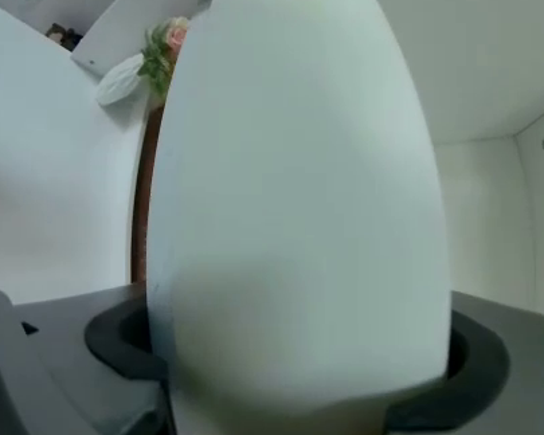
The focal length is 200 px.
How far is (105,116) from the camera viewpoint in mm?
461

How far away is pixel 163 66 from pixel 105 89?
0.266 m

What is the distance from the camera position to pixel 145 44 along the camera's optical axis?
0.990 ft

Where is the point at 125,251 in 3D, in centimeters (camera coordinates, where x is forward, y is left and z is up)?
(46.0, 36.3, -9.9)

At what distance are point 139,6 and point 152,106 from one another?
32.0 centimetres

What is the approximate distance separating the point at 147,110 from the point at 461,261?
2.485 feet

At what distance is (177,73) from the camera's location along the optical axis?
0.062 m

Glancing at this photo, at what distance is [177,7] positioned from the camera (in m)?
0.229

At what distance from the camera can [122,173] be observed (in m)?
0.464

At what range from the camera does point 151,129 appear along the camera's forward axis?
527 millimetres

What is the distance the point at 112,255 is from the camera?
42.8 centimetres

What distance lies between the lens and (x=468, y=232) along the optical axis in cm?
19.5

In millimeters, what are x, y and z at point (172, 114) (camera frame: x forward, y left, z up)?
(61, 35, 34)

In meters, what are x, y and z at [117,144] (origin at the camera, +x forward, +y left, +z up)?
(0.476, 0.444, 0.186)

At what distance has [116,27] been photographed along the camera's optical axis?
24.6 centimetres
